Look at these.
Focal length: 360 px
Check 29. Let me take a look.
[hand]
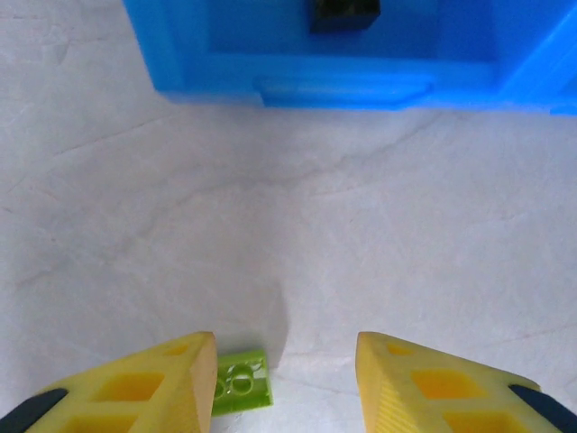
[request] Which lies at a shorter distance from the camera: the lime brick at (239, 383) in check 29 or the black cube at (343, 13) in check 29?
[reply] the black cube
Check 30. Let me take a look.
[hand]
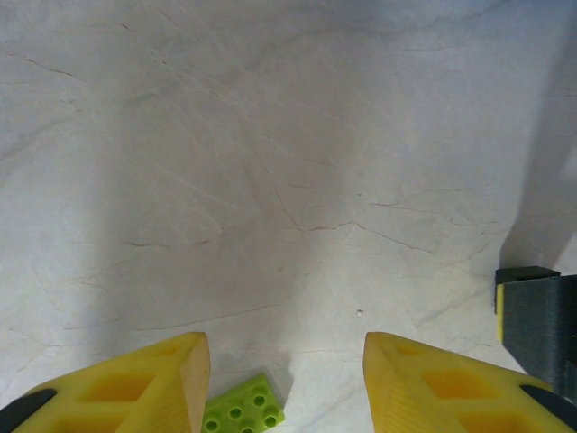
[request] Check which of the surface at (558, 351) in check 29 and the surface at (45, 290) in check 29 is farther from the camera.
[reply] the surface at (558, 351) in check 29
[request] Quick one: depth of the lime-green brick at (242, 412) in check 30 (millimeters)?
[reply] 220 millimeters
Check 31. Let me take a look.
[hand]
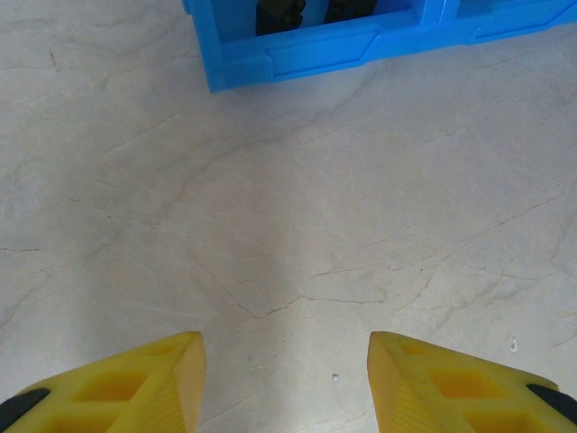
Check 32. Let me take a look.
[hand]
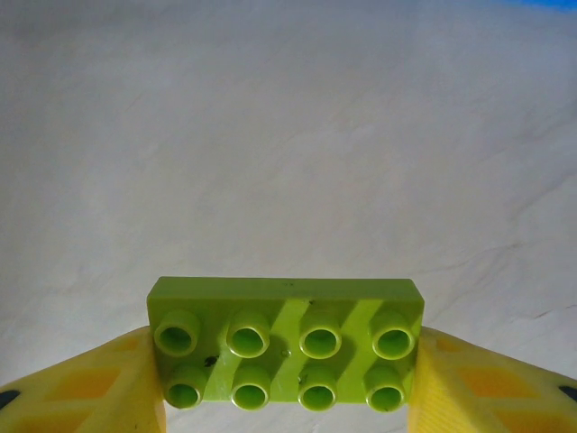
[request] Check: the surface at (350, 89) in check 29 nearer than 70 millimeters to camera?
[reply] no
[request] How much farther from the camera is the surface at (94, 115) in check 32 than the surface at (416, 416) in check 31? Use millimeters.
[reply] 81 millimeters
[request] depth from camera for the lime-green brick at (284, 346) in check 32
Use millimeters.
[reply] 82 millimeters
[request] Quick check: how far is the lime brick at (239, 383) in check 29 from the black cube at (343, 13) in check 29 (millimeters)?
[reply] 205 millimeters
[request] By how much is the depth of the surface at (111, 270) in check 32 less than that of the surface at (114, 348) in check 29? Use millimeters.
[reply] 48 millimeters
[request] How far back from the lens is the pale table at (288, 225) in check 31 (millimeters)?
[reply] 259 millimeters
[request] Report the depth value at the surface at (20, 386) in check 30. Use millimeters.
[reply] 209 millimeters
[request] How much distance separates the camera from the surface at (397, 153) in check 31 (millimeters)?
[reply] 273 millimeters
